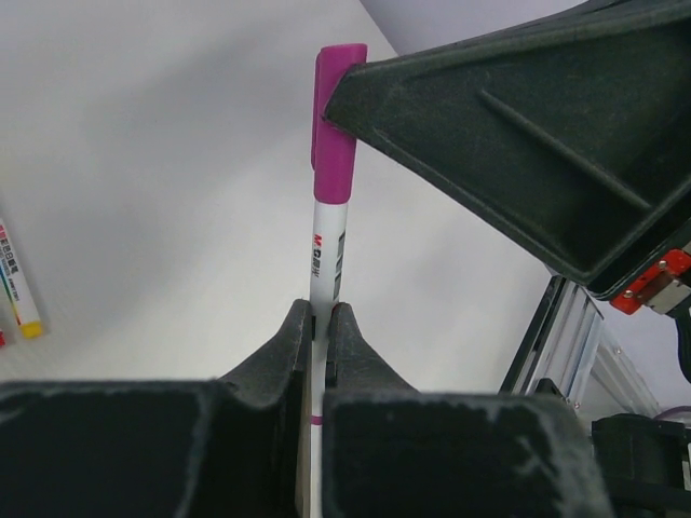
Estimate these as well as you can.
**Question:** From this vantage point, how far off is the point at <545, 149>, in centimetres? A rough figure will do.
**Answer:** I'd say 10 cm.

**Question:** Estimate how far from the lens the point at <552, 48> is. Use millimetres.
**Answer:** That's 88 mm.

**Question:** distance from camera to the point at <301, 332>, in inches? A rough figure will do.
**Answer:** About 4 in.

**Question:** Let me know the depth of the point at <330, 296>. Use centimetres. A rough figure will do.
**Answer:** The camera is 13 cm from the point at <330, 296>.

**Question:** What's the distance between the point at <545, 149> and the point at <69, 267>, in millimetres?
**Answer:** About 276 mm apart.

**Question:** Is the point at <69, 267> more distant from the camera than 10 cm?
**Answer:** yes

